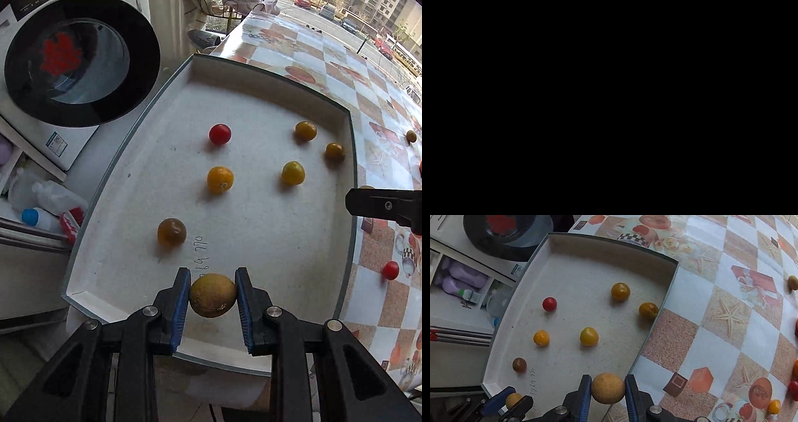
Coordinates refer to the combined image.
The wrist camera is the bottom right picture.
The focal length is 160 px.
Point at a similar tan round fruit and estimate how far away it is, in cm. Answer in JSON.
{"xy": [607, 388], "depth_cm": 10.8}
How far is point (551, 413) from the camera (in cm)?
7.3
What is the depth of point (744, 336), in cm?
14.5
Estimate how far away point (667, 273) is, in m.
0.175
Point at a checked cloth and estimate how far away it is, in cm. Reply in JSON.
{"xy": [727, 323], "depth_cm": 15.4}
